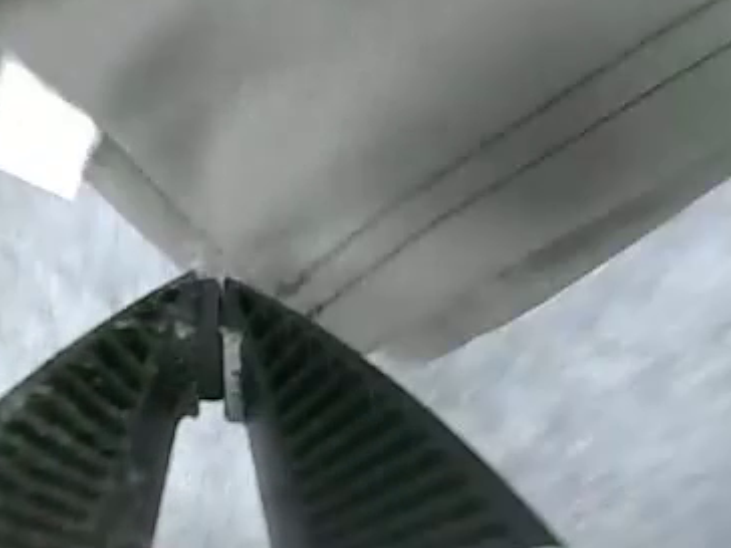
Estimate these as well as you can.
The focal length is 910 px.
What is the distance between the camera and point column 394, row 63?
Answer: roughly 6.0 inches
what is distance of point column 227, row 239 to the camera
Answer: roughly 7.0 inches
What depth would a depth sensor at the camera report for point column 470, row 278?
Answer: roughly 6.9 inches
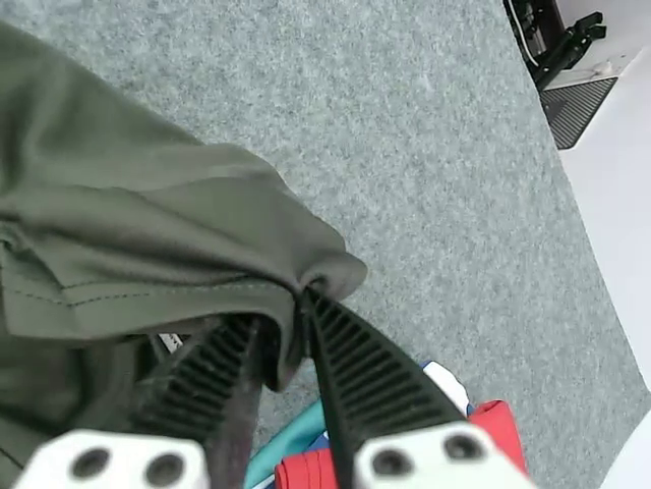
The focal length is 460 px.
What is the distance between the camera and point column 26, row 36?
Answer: roughly 7.3 inches
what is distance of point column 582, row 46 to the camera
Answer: roughly 49.9 inches
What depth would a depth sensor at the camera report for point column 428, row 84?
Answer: roughly 12.9 inches
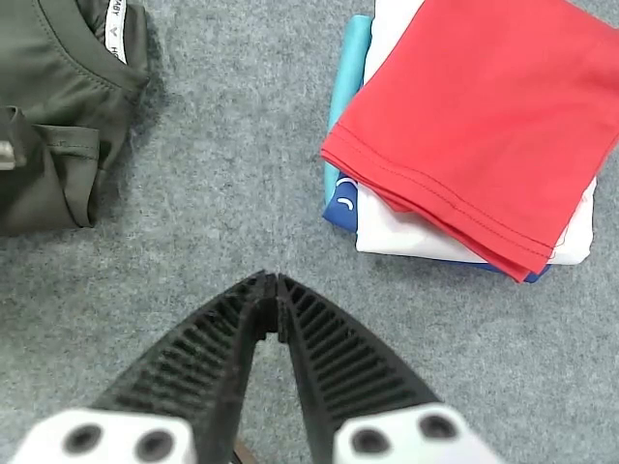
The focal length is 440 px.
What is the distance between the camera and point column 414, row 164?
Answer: roughly 10.2 inches
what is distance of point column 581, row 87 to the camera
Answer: roughly 10.5 inches
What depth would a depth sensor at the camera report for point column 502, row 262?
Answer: roughly 10.1 inches
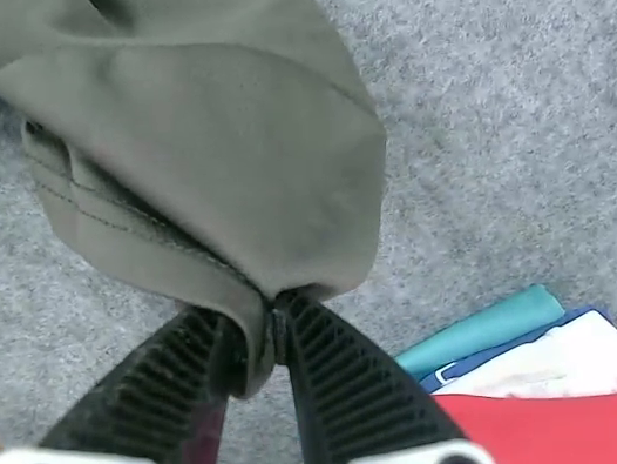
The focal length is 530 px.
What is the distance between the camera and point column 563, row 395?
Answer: roughly 10.1 inches
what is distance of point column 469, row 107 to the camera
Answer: roughly 10.1 inches
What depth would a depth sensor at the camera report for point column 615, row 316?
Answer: roughly 12.2 inches
